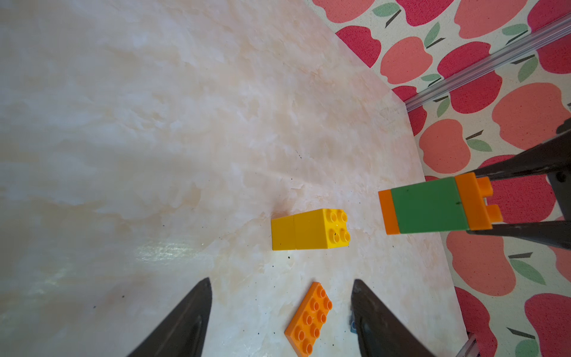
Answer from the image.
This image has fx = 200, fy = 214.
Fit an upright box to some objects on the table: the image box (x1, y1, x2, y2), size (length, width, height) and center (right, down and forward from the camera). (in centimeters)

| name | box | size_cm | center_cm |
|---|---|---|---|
| yellow toy block | [271, 209, 351, 250] | [3.1, 3.1, 7.7] | [1.9, 5.1, 20.6] |

